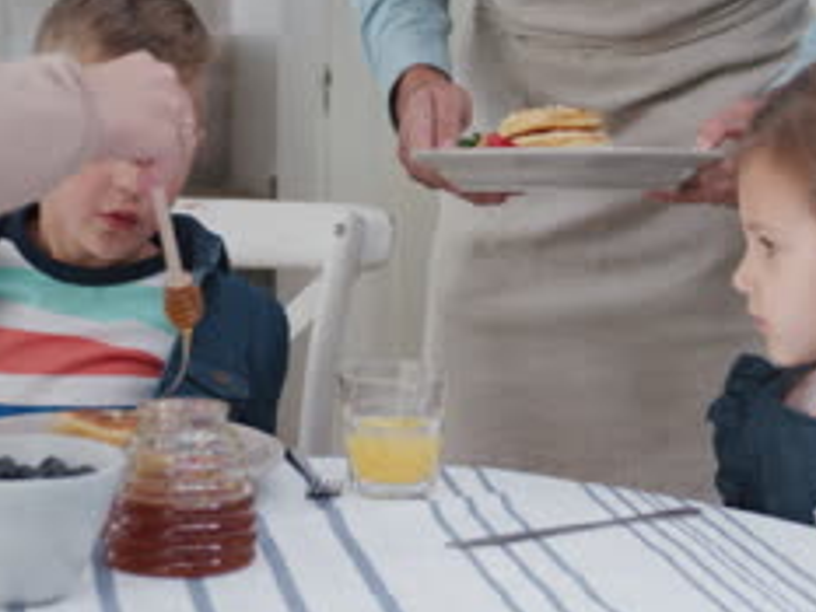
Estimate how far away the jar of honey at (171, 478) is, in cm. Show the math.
Endpoints: (180, 398), (180, 579)
Physical size: about 10.5 cm
Size in the image = 579 - 398 = 181 px
Focal length: about 1850 px
Distance from the camera = focal length * physical size / size in the image = 1850 * 10.5 / 181 = 107.3 cm
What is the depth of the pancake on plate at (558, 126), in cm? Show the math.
Endpoints: (496, 127), (605, 127)
Physical size: about 9.8 cm
Size in the image = 605 - 496 = 109 px
Distance from the camera = focal length * physical size / size in the image = 1850 * 9.8 / 109 = 166.3 cm
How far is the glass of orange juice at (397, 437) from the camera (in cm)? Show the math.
Endpoints: (391, 359), (391, 497)
Physical size: about 9.5 cm
Size in the image = 497 - 359 = 138 px
Distance from the camera = focal length * physical size / size in the image = 1850 * 9.5 / 138 = 127.4 cm
